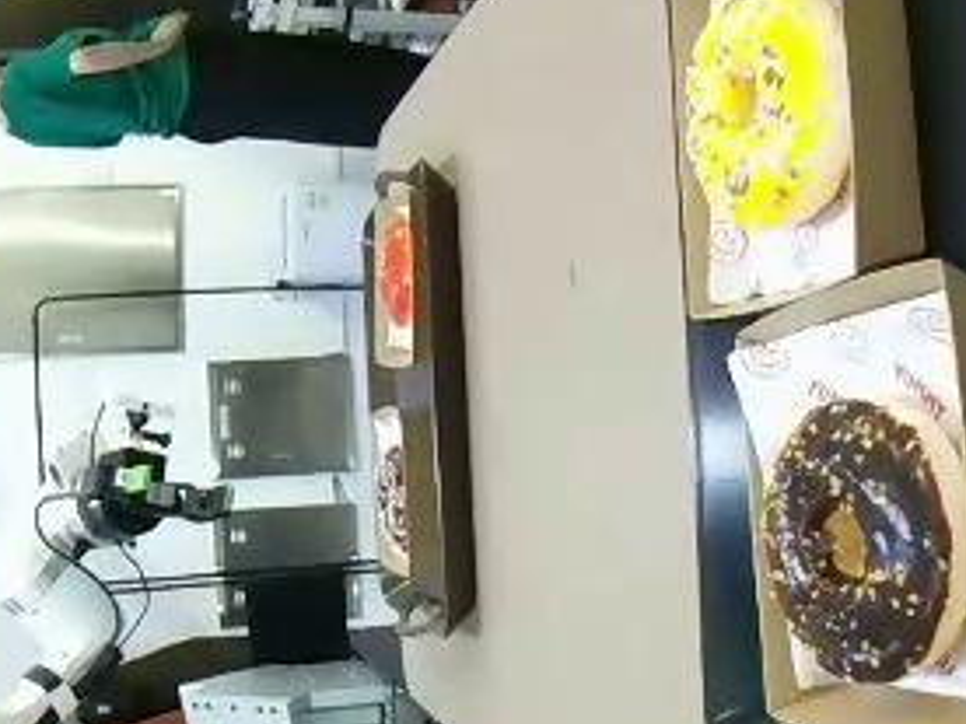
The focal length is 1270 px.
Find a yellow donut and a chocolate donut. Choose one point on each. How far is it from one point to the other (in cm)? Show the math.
Yellow donut: at (764, 131), depth ≈ 42.8 cm
Chocolate donut: at (859, 536), depth ≈ 40.2 cm
Offset in the image plane ≈ 14.4 cm
Depth offset = 42.8 - 40.2 = 2.6 cm
Distance = √(offset in the image plane² + depth offset²) = √(14.4² + 2.6²) = 14.6 cm
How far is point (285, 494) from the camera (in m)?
4.542
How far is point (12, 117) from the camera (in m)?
2.677
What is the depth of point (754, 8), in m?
0.425
